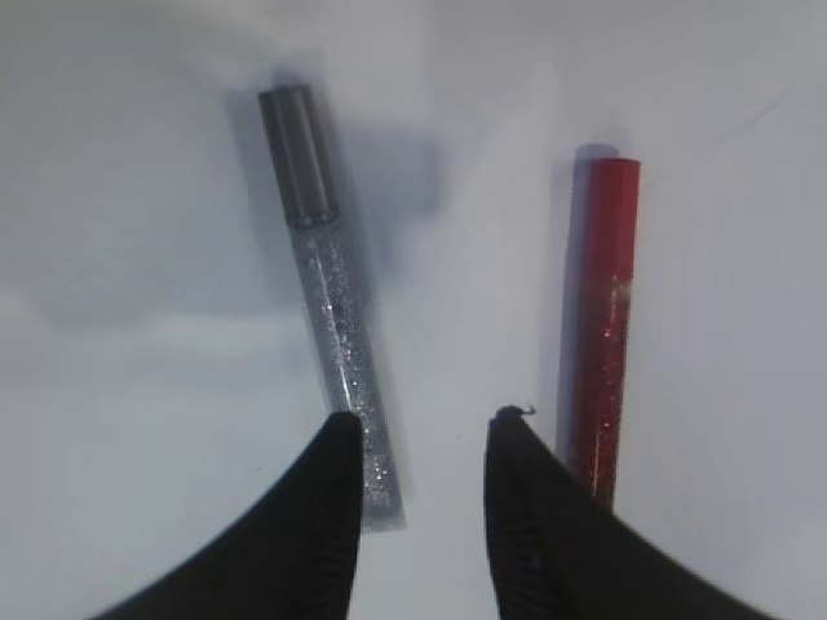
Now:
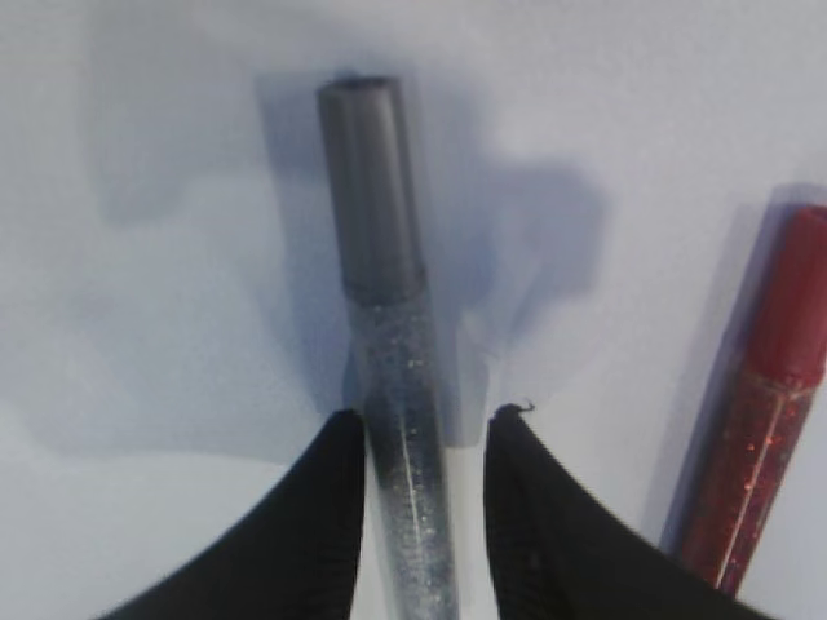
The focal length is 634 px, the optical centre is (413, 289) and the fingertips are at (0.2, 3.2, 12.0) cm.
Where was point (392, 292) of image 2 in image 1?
[316, 217]
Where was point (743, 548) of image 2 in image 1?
[611, 417]
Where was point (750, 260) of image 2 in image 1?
[572, 199]
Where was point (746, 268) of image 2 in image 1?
[571, 205]
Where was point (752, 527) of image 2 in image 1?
[614, 398]
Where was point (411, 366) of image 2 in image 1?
[333, 271]
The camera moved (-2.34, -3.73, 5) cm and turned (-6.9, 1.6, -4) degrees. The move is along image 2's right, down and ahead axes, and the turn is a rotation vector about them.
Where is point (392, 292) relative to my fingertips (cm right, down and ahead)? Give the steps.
In image 1: (316, 217)
Lens distortion: small
With the camera's turn undone = (316, 217) rotated by (6.9, -1.6, 4) degrees = (304, 130)
Parallax in y = 130 − 292 = -162 px
Pixels from centre = 130 − 289 = -159 px
Depth = (focal length × move down − pixels from centre × move ahead) / parallax = (634 × (-3.73) − (-159) × 5) / (-162) = (-2364.82 − (-795)) / (-162) = -1569.82 / (-162) = 9.7 cm
Right of the camera = (x − centre x) × depth / focal length = (392 − 413) × 9.7 / 634 = -0.3 cm
Down from the camera = (y − centre y) × depth / focal length = (292 − 289) × 9.7 / 634 = 0.0 cm
From the fingertips = (right, down, depth) − fingertips = (-0.3, 0.0, 9.7) − (0.2, 3.2, 12.0) = (-0.5, -3.2, -2.3) cm
Between the fingers? no
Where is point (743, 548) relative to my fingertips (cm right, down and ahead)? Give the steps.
In image 1: (611, 417)
Lens distortion: small
With the camera's turn undone = (611, 417) rotated by (6.9, -1.6, 4) degrees = (582, 351)
Parallax in y = 351 − 548 = -197 px
Pixels from centre = 351 − 289 = 62 px
Depth = (focal length × move down − pixels from centre × move ahead) / parallax = (634 × (-3.73) − 62 × 5) / (-197) = (-2364.82 − 310) / (-197) = -2674.82 / (-197) = 13.6 cm
Right of the camera = (x − centre x) × depth / focal length = (743 − 413) × 13.6 / 634 = 7.1 cm
Down from the camera = (y − centre y) × depth / focal length = (548 − 289) × 13.6 / 634 = 5.6 cm
From the fingertips = (right, down, depth) − fingertips = (7.1, 5.6, 13.6) − (0.2, 3.2, 12.0) = (6.9, 2.4, 1.6) cm
Between the fingers? no
